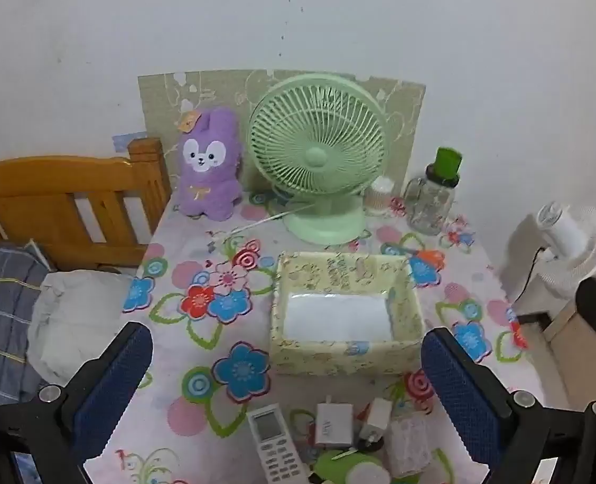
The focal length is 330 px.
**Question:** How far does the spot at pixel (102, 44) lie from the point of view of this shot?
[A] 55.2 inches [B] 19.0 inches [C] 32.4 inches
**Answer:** B

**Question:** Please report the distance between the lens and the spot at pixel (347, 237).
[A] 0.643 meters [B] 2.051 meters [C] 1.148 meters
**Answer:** A

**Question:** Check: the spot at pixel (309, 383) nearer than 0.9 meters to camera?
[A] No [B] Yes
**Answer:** B

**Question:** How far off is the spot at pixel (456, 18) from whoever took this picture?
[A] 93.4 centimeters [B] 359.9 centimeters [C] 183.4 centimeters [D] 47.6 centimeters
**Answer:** D

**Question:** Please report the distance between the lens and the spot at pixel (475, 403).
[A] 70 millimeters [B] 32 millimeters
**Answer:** A

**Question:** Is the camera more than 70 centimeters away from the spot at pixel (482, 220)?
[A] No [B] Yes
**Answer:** B

